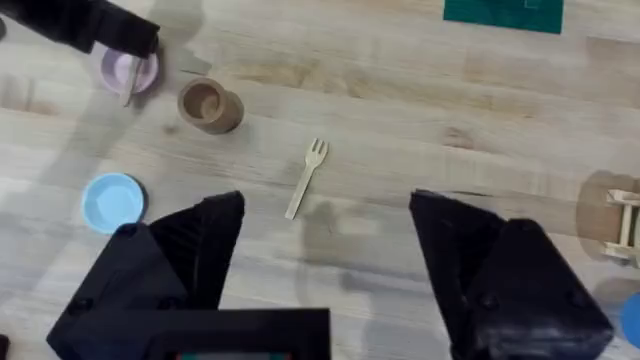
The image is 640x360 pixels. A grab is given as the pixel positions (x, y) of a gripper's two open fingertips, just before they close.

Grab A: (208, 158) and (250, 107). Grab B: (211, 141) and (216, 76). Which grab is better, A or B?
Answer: B

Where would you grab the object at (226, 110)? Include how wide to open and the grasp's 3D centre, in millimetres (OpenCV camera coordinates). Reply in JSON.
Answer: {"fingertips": [[188, 133], [234, 85]], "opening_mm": 83, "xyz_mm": [-143, -83, 464]}

